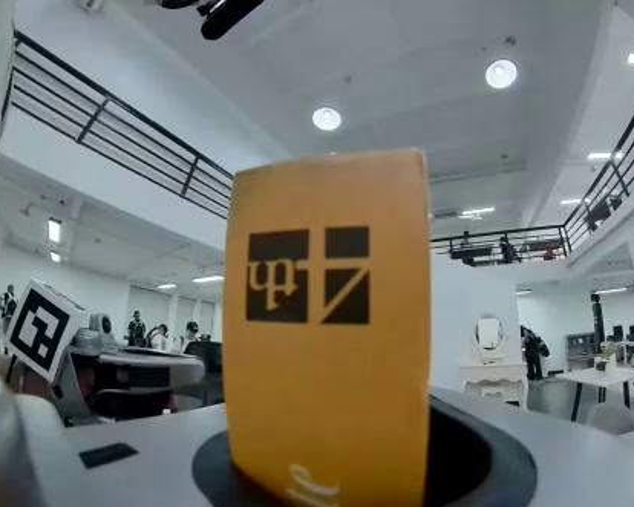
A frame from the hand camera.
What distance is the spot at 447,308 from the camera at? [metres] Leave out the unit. 3.27
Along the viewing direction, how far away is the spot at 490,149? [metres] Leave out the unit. 4.68
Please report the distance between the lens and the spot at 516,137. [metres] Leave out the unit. 4.06
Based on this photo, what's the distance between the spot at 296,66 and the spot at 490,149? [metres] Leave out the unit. 4.99
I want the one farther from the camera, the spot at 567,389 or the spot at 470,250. spot at 470,250
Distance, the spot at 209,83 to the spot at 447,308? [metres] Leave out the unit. 5.44
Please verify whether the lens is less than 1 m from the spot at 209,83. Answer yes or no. no
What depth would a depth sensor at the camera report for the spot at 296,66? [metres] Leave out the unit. 3.76
